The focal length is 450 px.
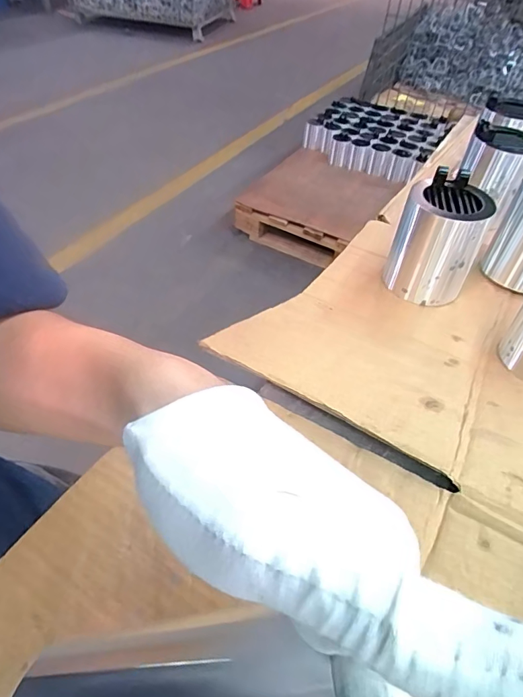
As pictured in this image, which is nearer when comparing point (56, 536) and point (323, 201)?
point (56, 536)

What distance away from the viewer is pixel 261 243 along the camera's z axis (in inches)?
76.18

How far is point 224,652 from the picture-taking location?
0.153 m

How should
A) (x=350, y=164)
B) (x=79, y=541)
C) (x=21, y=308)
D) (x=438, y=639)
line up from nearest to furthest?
(x=438, y=639) → (x=21, y=308) → (x=79, y=541) → (x=350, y=164)

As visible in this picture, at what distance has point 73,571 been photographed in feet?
0.818

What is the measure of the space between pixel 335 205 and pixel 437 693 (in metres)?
1.917

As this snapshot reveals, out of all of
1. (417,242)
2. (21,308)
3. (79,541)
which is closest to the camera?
(21,308)

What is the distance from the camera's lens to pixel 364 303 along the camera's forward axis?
510mm

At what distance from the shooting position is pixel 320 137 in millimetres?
2276

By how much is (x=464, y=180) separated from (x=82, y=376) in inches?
18.34

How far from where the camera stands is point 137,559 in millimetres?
252

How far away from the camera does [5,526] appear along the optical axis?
0.344 metres

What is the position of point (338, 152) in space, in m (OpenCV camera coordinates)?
(0.377, -0.960, 2.194)

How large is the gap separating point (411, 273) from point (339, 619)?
454 mm

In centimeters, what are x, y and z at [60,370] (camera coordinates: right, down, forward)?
(-9.0, 1.0, 20.1)

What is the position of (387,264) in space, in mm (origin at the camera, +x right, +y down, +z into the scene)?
(152, -101, 542)

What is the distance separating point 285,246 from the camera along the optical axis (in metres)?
1.888

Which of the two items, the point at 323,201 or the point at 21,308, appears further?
the point at 323,201

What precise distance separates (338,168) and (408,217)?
189.1 centimetres

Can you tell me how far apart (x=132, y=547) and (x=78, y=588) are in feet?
0.108

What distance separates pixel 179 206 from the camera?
2.157 m
